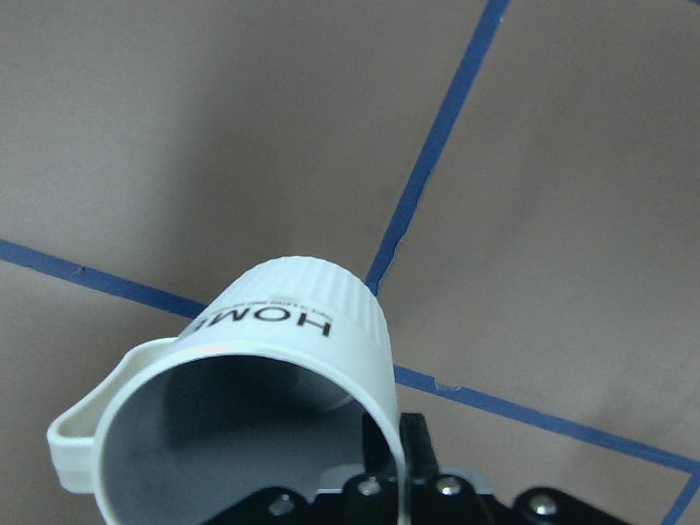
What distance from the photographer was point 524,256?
0.891 feet

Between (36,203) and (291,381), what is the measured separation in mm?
149

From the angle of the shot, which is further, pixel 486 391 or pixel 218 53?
pixel 486 391

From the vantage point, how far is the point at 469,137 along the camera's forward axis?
0.253 metres

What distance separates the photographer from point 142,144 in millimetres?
240

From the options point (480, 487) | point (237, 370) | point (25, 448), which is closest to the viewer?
point (480, 487)

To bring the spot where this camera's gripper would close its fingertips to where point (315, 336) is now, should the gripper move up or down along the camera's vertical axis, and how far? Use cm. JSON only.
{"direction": "up", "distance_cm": 3.8}

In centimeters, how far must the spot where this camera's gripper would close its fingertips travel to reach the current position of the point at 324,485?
4.4

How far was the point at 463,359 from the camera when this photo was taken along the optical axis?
284mm

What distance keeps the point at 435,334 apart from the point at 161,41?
19.9 centimetres

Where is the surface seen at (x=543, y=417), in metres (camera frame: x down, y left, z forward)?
(0.090, -0.112, 0.299)

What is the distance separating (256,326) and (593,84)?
0.705ft

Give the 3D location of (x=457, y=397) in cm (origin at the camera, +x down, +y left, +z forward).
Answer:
(7.6, -6.0, 29.0)

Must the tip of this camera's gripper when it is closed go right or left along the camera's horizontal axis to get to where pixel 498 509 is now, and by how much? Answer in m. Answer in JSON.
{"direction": "right", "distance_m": 0.020}

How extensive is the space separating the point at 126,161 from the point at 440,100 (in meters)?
0.154

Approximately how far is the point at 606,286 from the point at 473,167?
103 millimetres

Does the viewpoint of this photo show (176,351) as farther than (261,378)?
No

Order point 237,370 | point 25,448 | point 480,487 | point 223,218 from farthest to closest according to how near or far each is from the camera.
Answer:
1. point 25,448
2. point 223,218
3. point 237,370
4. point 480,487

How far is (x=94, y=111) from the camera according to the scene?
9.23 inches

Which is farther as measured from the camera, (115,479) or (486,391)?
(486,391)

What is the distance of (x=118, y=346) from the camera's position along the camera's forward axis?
0.264 m

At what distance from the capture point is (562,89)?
251 millimetres

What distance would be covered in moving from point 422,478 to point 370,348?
0.045 metres

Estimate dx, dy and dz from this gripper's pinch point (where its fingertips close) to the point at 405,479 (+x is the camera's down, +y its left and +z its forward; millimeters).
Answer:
(-3, -1, -32)

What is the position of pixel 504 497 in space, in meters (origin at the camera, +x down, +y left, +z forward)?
(0.143, -0.093, 0.311)

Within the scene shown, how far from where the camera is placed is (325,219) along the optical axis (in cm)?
25.7

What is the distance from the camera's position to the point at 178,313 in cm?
26.2
